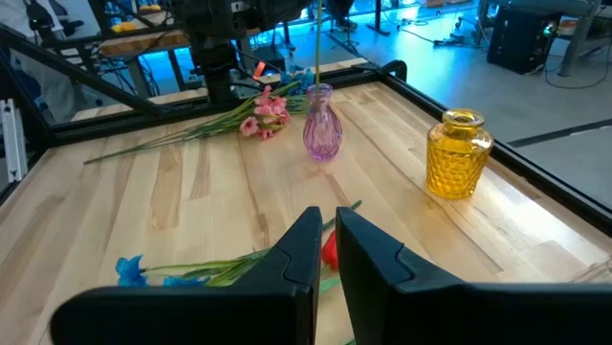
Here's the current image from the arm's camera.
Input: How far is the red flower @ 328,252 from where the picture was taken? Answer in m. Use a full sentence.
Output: The range from the camera to the red flower @ 328,252 is 0.314 m.
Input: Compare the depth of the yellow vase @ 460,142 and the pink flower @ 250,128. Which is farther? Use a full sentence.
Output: Looking at the yellow vase @ 460,142 and the pink flower @ 250,128, the one further back is the pink flower.
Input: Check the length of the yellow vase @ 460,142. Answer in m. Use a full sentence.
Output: The overall length of the yellow vase @ 460,142 works out to 0.107 m.
